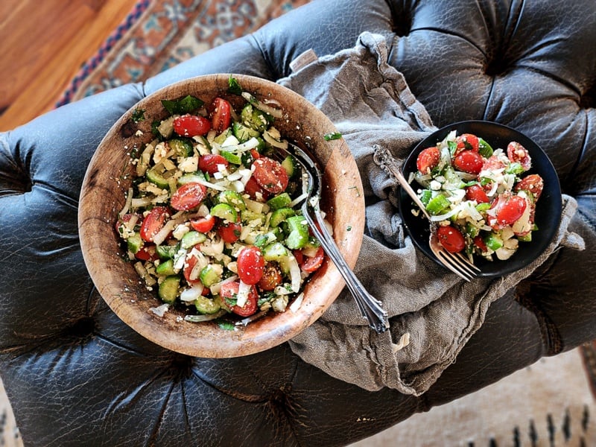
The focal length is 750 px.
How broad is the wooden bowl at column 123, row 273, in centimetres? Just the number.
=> 25.5
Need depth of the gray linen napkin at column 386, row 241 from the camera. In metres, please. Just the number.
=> 0.753
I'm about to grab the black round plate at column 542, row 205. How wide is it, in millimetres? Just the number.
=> 162
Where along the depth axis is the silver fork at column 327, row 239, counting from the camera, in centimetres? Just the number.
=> 66.0
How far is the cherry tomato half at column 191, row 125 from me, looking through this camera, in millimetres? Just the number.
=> 690
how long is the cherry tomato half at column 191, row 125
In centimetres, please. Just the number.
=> 3.3
